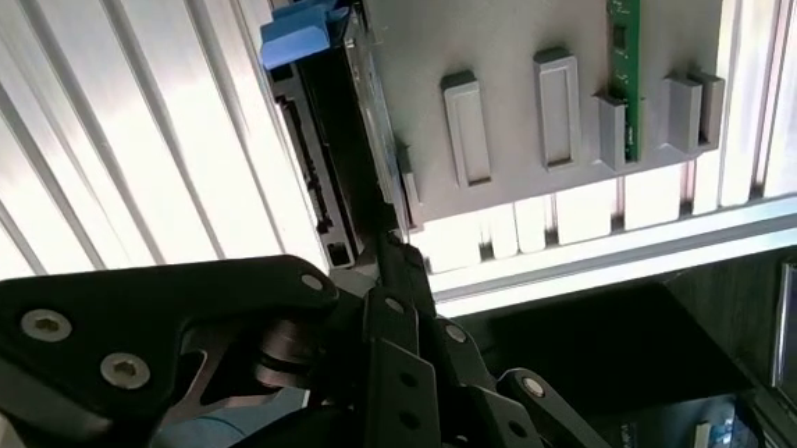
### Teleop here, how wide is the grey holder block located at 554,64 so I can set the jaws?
2.0 cm

